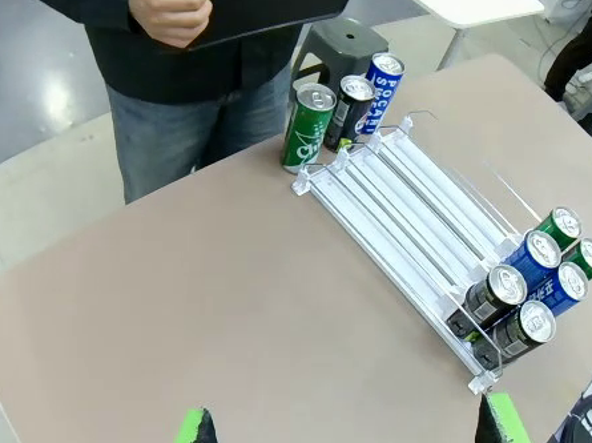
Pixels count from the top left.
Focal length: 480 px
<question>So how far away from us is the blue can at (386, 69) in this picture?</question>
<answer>Approximately 646 mm</answer>
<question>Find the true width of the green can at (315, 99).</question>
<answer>Approximately 48 mm</answer>
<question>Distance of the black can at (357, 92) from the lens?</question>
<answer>Approximately 639 mm</answer>
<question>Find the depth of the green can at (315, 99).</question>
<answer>Approximately 587 mm</answer>
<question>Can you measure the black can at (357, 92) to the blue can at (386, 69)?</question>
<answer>Approximately 60 mm</answer>
